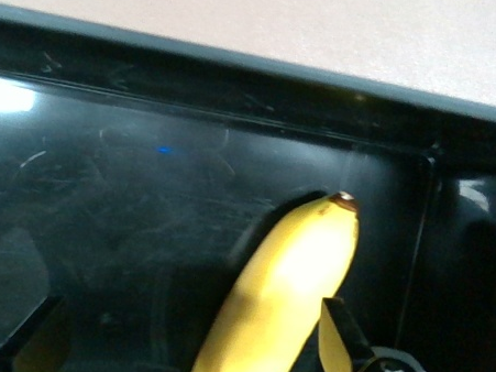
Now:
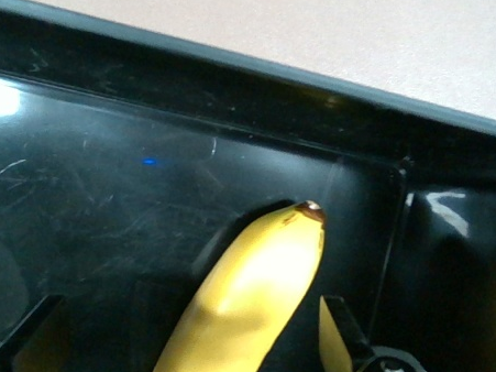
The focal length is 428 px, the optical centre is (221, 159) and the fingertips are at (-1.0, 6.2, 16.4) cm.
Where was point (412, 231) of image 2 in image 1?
[443, 217]
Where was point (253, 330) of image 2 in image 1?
[293, 317]
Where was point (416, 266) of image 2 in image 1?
[447, 251]
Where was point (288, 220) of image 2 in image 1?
[323, 211]
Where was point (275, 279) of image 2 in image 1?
[312, 267]
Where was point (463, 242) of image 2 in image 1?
[495, 227]
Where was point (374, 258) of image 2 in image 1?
[405, 244]
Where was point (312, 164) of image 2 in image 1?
[342, 155]
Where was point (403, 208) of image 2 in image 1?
[432, 195]
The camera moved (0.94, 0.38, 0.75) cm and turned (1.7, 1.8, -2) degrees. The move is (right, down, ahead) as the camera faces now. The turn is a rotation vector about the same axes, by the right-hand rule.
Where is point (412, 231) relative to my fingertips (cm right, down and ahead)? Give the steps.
In image 1: (443, 217)
Lens distortion: small
With the camera's turn undone = (443, 217) rotated by (-1.7, -1.8, 2) degrees = (425, 236)
Disparity in x = 425 − 412 = 13 px
Pixels from centre = 425 − 221 = 204 px
Depth = (focal length × move right − pixels from centre × move ahead) / disparity = (428 × 0.94 − 204 × 0.75) / 13 = (402.32 − 153) / 13 = 249.32 / 13 = 19.2 cm
Right of the camera = (x − centre x) × depth / focal length = (412 − 221) × 19.2 / 428 = 8.6 cm
Down from the camera = (y − centre y) × depth / focal length = (231 − 159) × 19.2 / 428 = 3.2 cm
Offset = (right, down, depth) − fingertips = (8.6, 3.2, 19.2) − (-1.0, 6.2, 16.4) = (9.6, -3.0, 2.8) cm
Is that point where the fingertips would close? no
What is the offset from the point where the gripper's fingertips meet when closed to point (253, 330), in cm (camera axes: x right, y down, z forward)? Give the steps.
In image 1: (293, 317)
Lens distortion: small
With the camera's turn undone = (293, 317) rotated by (-1.7, -1.8, 2) degrees = (274, 333)
Disparity in x = 274 − 253 = 21 px
Pixels from centre = 274 − 221 = 53 px
Depth = (focal length × move right − pixels from centre × move ahead) / disparity = (428 × 0.94 − 53 × 0.75) / 21 = (402.32 − 39.75) / 21 = 362.57 / 21 = 17.3 cm
Right of the camera = (x − centre x) × depth / focal length = (253 − 221) × 17.3 / 428 = 1.3 cm
Down from the camera = (y − centre y) × depth / focal length = (330 − 159) × 17.3 / 428 = 6.9 cm
Offset = (right, down, depth) − fingertips = (1.3, 6.9, 17.3) − (-1.0, 6.2, 16.4) = (2.3, 0.7, 0.9) cm
Is that point where the fingertips would close? maybe
